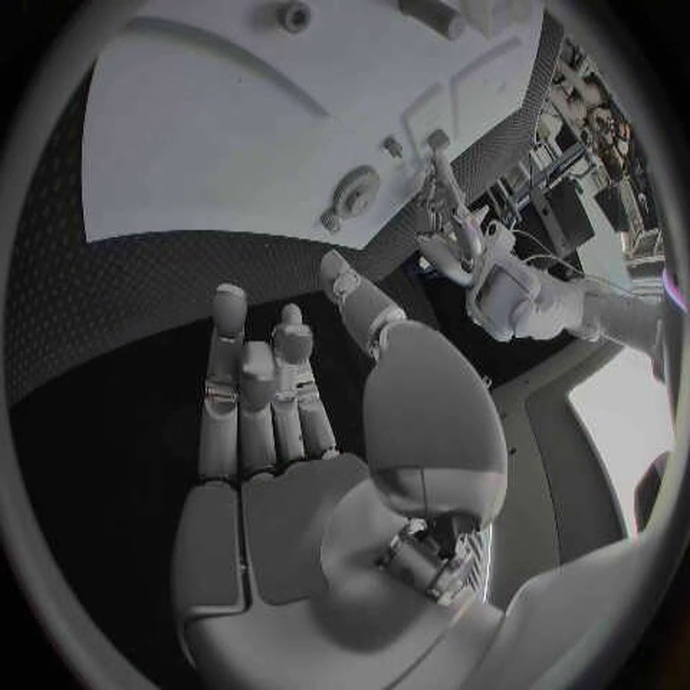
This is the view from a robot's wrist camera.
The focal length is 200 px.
Out of pixel (247, 216) and pixel (243, 143), the one further from the camera is pixel (247, 216).
In this photo, of pixel (227, 180) and pixel (166, 309), the one closer to the camera is pixel (227, 180).
Straight-line distance, pixel (187, 285) to pixel (253, 220): 3.5 in.
A string stretched from pixel (166, 309) to pixel (243, 143) would measure 6.4 in.
Looking through the camera, pixel (253, 220) is about 6.0 in away.
Pixel (187, 285) is at a depth of 6.3 in.
